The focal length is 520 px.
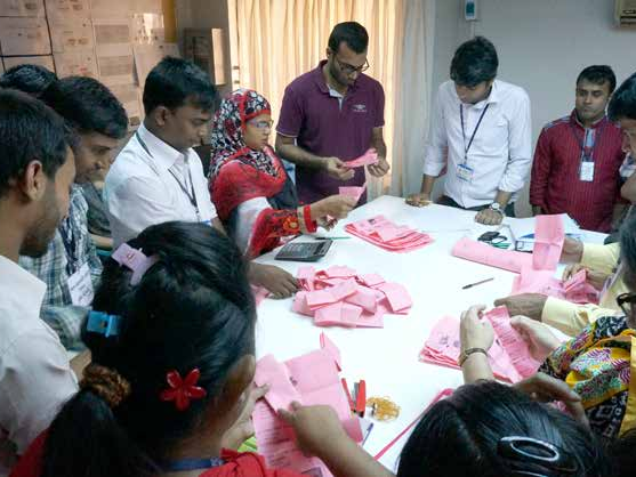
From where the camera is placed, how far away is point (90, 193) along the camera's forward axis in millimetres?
2434

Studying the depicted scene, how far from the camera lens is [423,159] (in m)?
4.75

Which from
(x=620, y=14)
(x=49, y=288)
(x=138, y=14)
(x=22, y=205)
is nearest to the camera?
(x=22, y=205)

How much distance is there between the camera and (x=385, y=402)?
131 cm

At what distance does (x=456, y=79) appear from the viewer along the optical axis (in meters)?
2.87

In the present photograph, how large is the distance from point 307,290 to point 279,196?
72cm

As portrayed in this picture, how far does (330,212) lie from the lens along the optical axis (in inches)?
91.6

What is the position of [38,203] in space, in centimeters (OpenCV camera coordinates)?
(-55, -7, 106)

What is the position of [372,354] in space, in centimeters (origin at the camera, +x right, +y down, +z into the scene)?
(16, 35, 154)

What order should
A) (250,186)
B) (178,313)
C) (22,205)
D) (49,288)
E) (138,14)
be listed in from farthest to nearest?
(138,14)
(250,186)
(49,288)
(22,205)
(178,313)

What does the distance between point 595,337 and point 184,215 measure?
4.54 ft

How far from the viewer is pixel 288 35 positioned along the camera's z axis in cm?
357

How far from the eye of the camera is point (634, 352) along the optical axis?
960 millimetres

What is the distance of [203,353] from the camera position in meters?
0.79

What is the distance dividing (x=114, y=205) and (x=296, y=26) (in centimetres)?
233

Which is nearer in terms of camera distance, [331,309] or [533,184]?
[331,309]

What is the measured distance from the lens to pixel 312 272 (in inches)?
79.7

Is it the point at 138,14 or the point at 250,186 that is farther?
the point at 138,14

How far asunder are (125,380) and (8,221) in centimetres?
48

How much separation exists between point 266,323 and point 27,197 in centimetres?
87

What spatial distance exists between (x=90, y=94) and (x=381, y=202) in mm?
1754

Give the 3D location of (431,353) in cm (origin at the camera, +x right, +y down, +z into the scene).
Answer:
(33, 34, 151)

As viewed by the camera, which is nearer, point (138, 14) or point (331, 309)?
point (331, 309)
